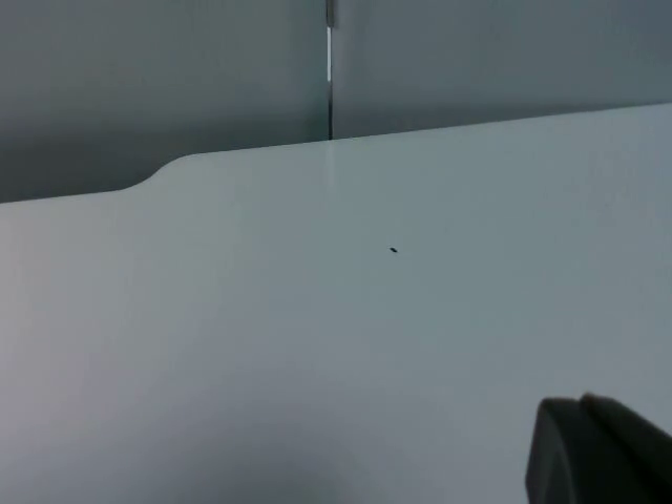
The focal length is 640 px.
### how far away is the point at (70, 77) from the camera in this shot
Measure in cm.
53.6 centimetres.

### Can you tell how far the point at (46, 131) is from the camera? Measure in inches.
22.8 inches.

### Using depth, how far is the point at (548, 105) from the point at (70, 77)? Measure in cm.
42.2 centimetres.

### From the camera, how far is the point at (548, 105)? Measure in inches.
23.6 inches.

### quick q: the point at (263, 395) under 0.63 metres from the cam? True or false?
True.

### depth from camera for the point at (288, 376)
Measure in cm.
43.9 centimetres.

